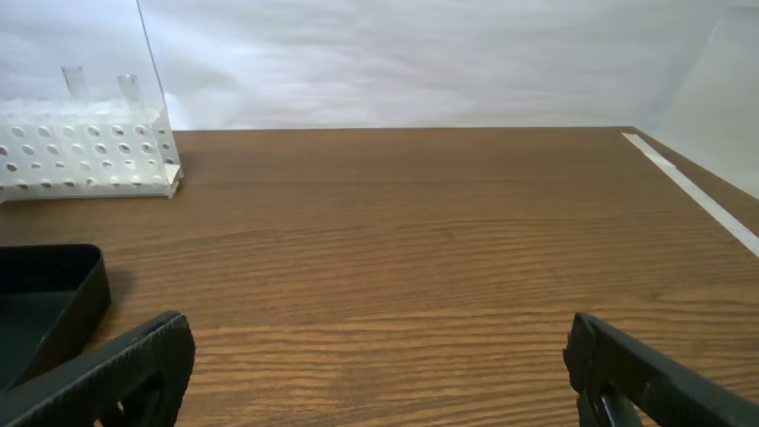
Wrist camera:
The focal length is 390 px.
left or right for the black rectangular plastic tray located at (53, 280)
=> Left.
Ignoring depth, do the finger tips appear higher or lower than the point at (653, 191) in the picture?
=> Lower.
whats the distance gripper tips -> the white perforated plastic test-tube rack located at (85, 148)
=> 43 cm.
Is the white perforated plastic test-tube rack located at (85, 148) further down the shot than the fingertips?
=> No.
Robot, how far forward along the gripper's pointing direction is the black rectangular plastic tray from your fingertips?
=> 14 cm.
